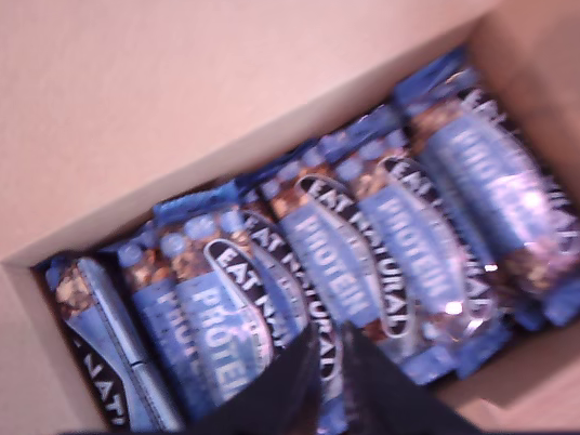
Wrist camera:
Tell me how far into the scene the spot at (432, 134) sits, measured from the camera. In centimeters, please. 23.5cm.
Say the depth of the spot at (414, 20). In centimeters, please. 20.5cm.
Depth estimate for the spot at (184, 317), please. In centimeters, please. 22.8cm.
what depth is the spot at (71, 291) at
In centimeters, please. 21.3cm.
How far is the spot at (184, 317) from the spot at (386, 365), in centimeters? 14.5cm.
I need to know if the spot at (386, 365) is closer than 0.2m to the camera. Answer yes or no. Yes.
